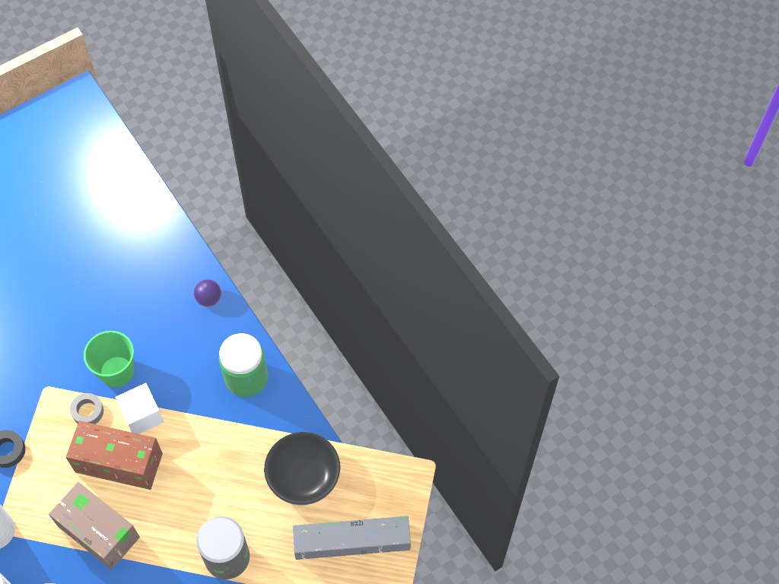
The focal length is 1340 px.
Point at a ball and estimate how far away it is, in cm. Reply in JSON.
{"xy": [207, 293], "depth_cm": 234.1}
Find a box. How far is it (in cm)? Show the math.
Location: (114, 455)
Opposite edges: (70, 444), (158, 465)
Size in pixels = sqrt((158 - 70)^2 + (465 - 444)^2) = 90 px
Real size: about 14.7 cm
Distance from the camera = focal length * real size / size in pixels = 1340 * 14.7 / 90 = 218.9 cm
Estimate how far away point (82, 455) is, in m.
2.175
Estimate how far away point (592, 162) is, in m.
3.539
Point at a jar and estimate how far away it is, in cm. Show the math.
Location: (243, 365)
Opposite edges: (221, 369), (264, 360)
Size in pixels = sqrt((264 - 221)^2 + (369 - 360)^2) = 44 px
Real size: about 7.3 cm
Distance from the camera = focal length * real size / size in pixels = 1340 * 7.3 / 44 = 222.3 cm
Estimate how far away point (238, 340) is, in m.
2.228
